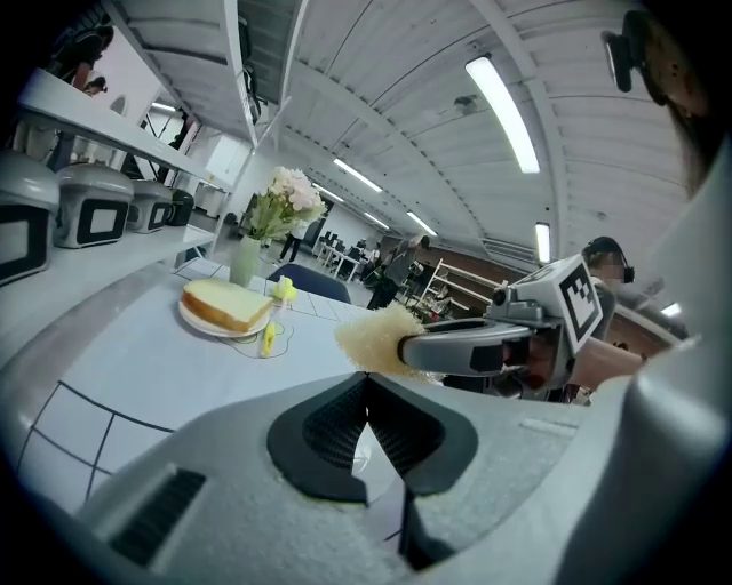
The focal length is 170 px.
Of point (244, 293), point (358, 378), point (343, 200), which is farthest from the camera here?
point (343, 200)

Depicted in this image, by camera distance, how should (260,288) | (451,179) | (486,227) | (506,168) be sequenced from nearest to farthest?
(260,288), (506,168), (451,179), (486,227)

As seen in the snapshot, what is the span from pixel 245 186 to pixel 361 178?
9.554 ft

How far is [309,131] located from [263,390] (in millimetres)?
4416

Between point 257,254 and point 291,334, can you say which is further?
point 257,254

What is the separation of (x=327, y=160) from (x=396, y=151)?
5.851 ft

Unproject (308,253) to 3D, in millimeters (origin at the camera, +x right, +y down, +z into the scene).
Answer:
(-1587, -974, 4568)

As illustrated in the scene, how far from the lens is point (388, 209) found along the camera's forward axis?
14.596 ft

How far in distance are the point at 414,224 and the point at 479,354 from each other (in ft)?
16.329

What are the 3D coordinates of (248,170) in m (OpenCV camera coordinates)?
(-2.877, -2.897, 3.272)

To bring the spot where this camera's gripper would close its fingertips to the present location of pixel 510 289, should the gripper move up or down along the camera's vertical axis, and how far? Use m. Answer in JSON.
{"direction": "up", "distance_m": 0.052}

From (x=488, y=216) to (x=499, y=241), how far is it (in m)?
0.916

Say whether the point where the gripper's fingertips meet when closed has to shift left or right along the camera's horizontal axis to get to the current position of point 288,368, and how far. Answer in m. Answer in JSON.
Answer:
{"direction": "left", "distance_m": 0.120}

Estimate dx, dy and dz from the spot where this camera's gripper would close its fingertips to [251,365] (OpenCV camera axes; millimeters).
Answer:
(-160, 49, 83)

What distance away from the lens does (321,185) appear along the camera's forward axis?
14.552ft

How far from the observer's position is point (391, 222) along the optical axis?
15.501 feet

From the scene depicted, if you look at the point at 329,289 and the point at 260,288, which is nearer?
the point at 260,288

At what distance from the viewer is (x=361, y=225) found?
4.577 m

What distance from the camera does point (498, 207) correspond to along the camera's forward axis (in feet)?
8.181

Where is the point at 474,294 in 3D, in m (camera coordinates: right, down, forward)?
(2.622, 0.143, 3.792)

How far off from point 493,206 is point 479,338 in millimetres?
3639

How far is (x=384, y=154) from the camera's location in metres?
2.717

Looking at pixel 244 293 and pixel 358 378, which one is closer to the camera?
pixel 358 378

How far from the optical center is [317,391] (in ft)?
0.255

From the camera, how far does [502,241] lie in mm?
3385

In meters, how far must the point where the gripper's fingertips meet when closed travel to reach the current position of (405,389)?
0.031

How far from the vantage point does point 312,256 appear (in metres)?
4.632
